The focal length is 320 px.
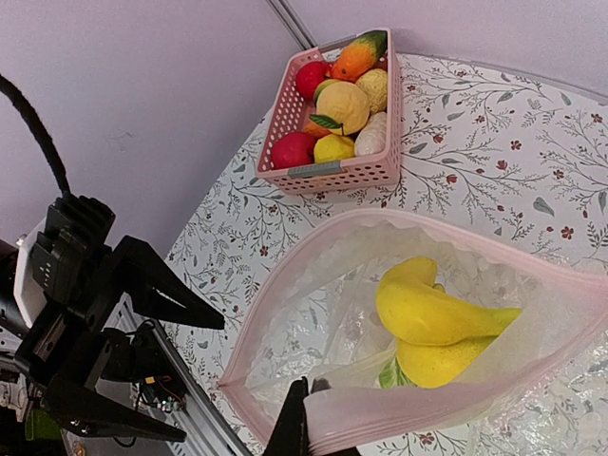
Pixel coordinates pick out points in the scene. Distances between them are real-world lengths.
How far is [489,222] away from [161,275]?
1.181 ft

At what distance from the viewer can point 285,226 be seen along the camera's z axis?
20.41 inches

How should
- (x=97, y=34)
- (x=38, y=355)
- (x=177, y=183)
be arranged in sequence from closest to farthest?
1. (x=38, y=355)
2. (x=97, y=34)
3. (x=177, y=183)

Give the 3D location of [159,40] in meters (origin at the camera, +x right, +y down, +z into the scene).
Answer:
(-0.281, -0.357, 0.509)

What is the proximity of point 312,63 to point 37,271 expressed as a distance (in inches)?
22.31

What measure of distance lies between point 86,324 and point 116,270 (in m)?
0.040

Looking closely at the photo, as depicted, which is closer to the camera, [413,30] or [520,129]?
[520,129]

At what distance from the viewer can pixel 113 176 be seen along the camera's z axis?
0.561m

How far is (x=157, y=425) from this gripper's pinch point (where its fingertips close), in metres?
0.105

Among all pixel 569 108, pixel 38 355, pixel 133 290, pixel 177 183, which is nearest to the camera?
pixel 38 355

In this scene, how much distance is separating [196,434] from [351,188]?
0.469m

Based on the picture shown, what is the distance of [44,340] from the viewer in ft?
0.426

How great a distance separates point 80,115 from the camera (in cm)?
46.8

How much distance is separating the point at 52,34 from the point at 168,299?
1.724ft

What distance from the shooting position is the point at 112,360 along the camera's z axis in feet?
1.390

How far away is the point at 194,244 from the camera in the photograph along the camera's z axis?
62.1cm

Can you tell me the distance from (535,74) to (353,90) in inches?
12.54

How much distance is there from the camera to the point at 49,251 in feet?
0.333

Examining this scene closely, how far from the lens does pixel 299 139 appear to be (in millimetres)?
478

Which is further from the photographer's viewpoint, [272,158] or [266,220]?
[266,220]

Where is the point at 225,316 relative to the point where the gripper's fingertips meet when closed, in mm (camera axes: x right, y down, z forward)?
(-132, 95, 411)

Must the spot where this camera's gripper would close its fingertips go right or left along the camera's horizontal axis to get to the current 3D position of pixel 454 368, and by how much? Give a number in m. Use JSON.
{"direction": "right", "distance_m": 0.060}

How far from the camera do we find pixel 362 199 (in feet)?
1.526

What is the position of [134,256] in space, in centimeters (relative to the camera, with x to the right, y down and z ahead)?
(-11.1, 1.9, 19.1)

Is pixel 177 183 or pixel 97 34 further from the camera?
pixel 177 183

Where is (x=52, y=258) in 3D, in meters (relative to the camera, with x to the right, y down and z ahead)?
(-0.101, 0.013, 0.101)

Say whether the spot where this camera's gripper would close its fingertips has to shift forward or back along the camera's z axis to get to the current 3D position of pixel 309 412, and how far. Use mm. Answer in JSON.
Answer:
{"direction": "back", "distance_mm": 21}
